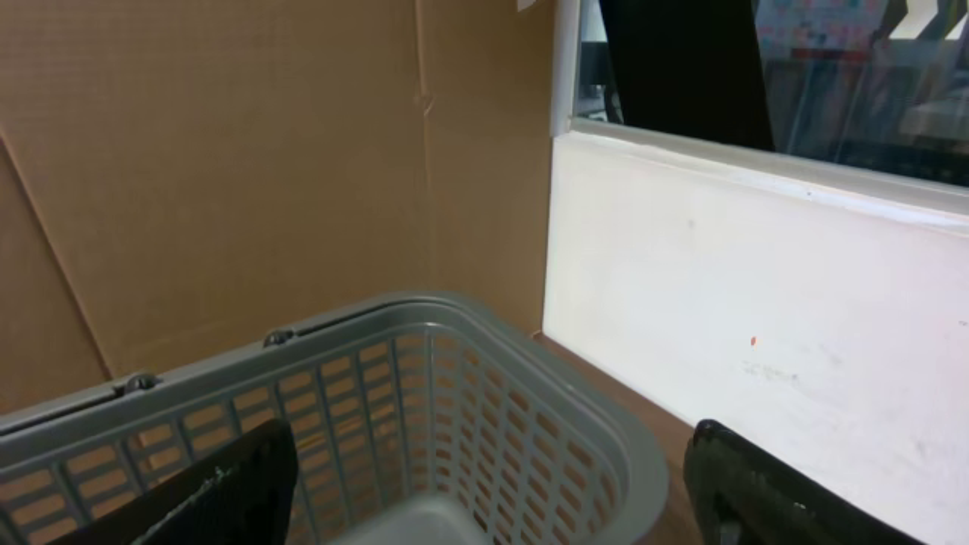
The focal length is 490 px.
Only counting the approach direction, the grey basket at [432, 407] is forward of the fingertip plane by 31 cm.
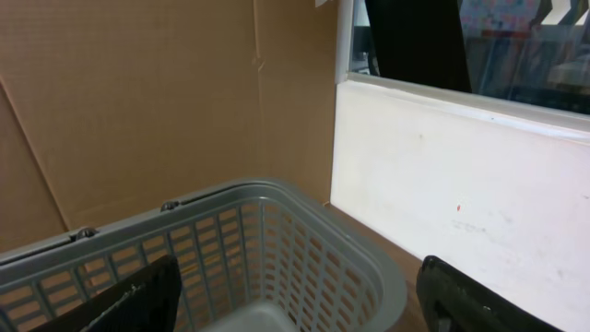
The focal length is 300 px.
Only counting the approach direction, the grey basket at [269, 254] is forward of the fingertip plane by 31 cm.
